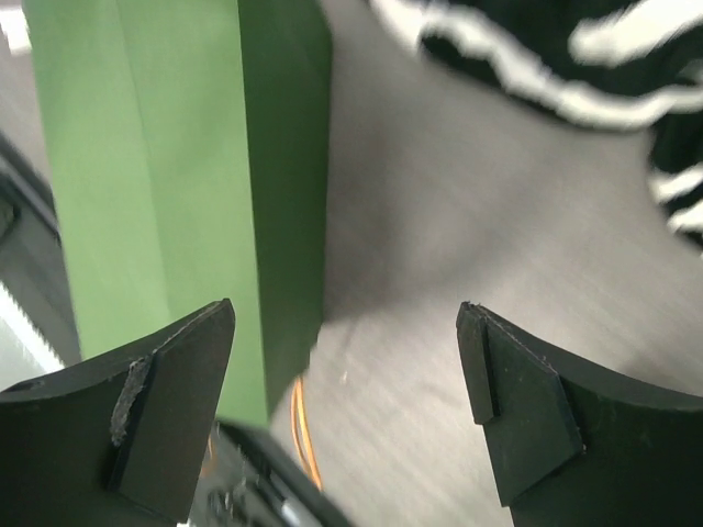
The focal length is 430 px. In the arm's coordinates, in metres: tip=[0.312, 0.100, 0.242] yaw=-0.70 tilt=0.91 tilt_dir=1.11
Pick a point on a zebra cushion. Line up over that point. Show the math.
Zebra cushion: pixel (609, 65)
Where the gripper would land: (426, 283)
Offset right in the picture ~ 0.117 m
Offset up in the picture ~ 0.135 m
Picture right, in the arm's axes = (cos(yaw), sin(yaw)) = (cos(-0.70), sin(-0.70)) = (0.765, -0.644)
Picture up, in the arm's axes = (-sin(yaw), cos(yaw)) = (0.644, 0.765)
Move = offset right * picture right + offset up * picture up = 0.117 * (0.765, -0.644) + 0.135 * (0.644, 0.765) = (0.176, 0.028) m
Goal = tip + move = (0.312, 0.100) + (0.176, 0.028) = (0.488, 0.128) m
Length of the move = sqrt(0.176**2 + 0.028**2) = 0.178 m
Lined up already (within 0.02 m)? 0.178 >= 0.02, so no
